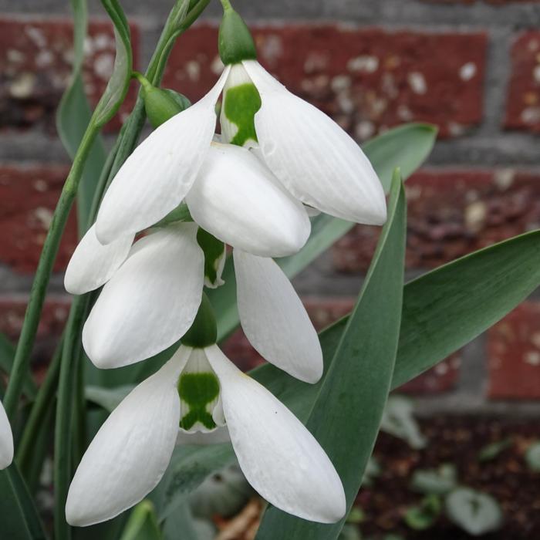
Tip to tip, the white petal at (277, 448) measures about 3.5 cm.
From one end to the other, the white flower cluster is roughly 7.4 cm.
As for the white petal at (277, 448) and the broad grey-green leaf at (358, 376), the farther away is the broad grey-green leaf.
